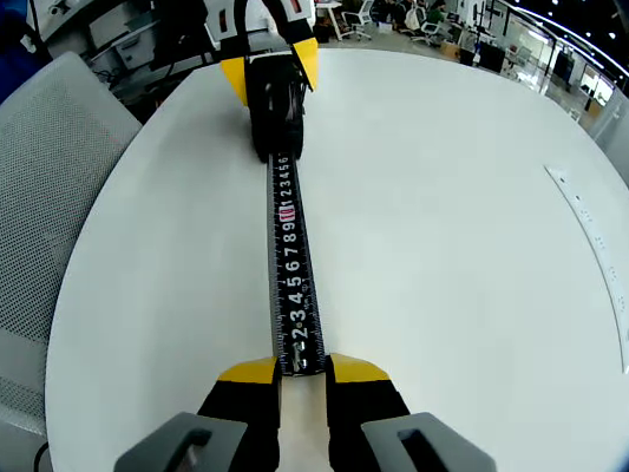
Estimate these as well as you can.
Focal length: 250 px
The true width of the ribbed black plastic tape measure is 2.4 cm.
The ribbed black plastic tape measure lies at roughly 12.2 cm from the camera.
